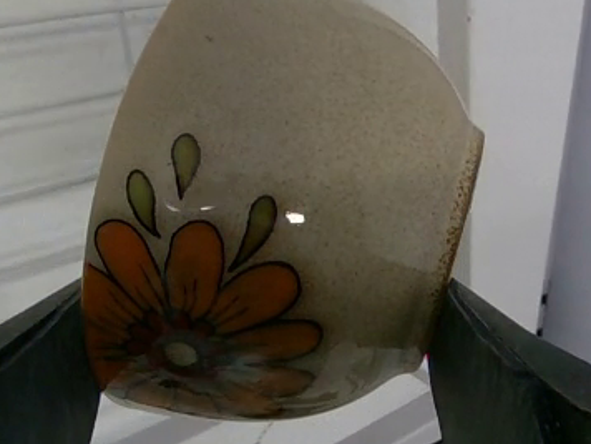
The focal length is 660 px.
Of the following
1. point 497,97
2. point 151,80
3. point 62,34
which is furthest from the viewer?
point 497,97

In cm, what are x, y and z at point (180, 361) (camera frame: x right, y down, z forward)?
(-2.2, 2.7, 12.5)

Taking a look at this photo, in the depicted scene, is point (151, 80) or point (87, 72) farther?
point (87, 72)

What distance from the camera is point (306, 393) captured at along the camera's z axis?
5.06 inches

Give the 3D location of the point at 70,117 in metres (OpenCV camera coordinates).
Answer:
(-0.087, -0.040, 0.250)

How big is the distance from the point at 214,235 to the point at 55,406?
4.1cm

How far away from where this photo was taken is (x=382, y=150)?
122mm

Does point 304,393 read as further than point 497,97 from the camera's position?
No

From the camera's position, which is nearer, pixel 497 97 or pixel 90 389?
pixel 90 389

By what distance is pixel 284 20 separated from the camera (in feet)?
0.403

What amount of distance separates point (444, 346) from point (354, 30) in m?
0.065

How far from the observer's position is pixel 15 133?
0.788 feet

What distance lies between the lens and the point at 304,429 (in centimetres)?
37.4

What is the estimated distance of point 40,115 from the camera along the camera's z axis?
0.799 ft

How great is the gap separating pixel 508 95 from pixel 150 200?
33.1 cm

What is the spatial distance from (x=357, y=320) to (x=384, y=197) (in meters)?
0.023

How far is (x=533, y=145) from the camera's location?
1.397 ft

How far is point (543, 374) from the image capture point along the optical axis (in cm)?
8.9

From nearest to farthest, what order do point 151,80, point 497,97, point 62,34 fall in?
point 151,80
point 62,34
point 497,97

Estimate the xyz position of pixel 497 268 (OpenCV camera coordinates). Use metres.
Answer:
(0.135, 0.031, 0.440)

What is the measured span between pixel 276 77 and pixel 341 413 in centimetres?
30.4

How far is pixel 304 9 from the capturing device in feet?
0.410

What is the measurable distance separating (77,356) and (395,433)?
0.337 m
